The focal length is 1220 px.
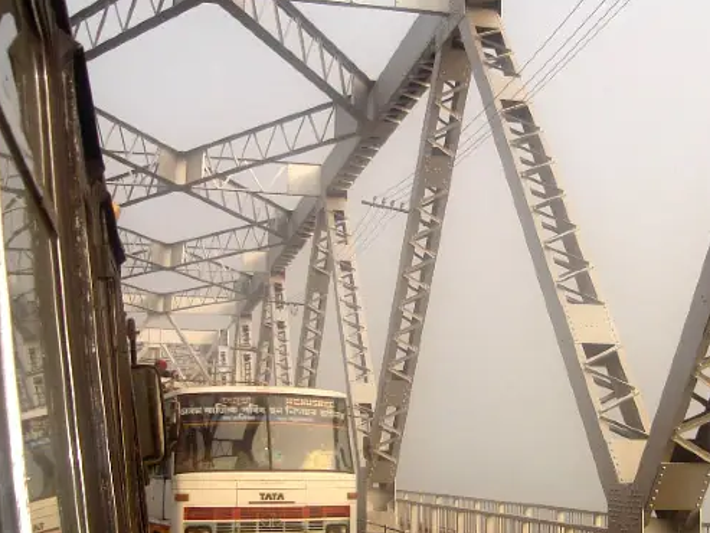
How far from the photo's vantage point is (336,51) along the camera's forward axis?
20.7 m

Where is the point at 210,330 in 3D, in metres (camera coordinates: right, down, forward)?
(-6.82, 3.06, 58.69)

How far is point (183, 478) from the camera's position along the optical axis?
47.5ft

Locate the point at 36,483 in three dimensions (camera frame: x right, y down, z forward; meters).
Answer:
(-0.62, 0.43, 2.46)

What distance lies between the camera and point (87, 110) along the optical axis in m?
6.02

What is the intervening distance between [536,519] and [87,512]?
1139cm

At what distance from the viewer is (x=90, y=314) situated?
447 cm

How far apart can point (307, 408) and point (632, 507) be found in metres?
4.80

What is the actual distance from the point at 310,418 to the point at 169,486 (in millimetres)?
1890

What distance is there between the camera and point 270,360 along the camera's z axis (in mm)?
38614

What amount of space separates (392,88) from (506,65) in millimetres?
5033

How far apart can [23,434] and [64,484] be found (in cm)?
77

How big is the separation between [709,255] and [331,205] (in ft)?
57.8

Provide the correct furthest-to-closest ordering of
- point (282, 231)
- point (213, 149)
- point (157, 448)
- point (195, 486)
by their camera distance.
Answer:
point (282, 231) → point (213, 149) → point (195, 486) → point (157, 448)

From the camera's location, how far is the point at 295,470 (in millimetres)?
14880

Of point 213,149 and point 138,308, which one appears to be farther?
point 138,308

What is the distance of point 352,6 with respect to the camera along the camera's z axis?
17345 mm

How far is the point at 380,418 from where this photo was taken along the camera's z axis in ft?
74.2

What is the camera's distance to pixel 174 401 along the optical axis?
15.2 m

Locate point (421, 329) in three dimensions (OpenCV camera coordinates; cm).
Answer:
(117, 111, 2145)

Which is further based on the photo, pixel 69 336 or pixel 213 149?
pixel 213 149

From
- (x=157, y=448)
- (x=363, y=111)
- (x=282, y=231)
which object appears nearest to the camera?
(x=157, y=448)

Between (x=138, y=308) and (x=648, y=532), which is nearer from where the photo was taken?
(x=648, y=532)
